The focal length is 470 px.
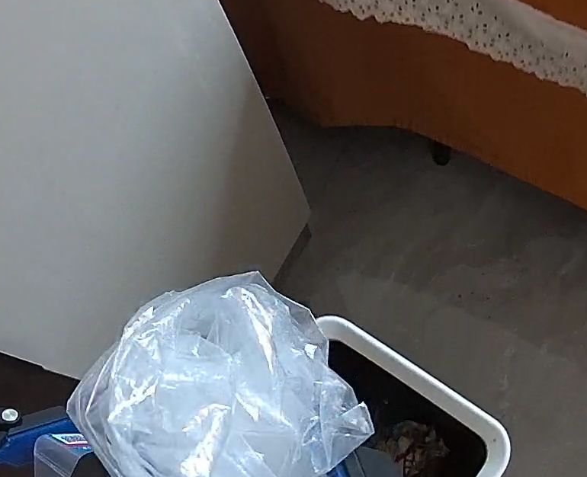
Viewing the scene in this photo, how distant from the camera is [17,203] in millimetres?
257

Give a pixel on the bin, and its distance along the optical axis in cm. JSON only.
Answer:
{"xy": [489, 433], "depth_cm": 32.0}

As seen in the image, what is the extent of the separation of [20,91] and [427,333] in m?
0.595

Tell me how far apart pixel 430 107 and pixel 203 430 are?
557 millimetres

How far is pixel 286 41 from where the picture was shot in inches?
22.41

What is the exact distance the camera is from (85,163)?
298 millimetres

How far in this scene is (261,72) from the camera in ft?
2.200

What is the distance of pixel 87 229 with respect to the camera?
0.320 meters

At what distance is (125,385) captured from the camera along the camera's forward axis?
0.083 meters

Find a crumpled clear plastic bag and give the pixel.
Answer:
[230, 441]

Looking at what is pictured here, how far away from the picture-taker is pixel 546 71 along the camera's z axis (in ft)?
1.278

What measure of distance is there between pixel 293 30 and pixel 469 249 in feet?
1.348

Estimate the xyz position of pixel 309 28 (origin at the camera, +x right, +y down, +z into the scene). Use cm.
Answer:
(2.4, -25.2, 52.2)

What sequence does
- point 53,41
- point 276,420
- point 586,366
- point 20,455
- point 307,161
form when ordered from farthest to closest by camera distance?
point 307,161, point 586,366, point 53,41, point 20,455, point 276,420

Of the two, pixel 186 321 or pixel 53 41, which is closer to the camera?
pixel 186 321

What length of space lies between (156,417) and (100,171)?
0.893ft

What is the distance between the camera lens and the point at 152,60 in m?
0.316

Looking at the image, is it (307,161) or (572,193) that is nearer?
(572,193)

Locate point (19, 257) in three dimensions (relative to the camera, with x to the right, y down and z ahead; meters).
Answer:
(-0.179, 0.008, 0.271)
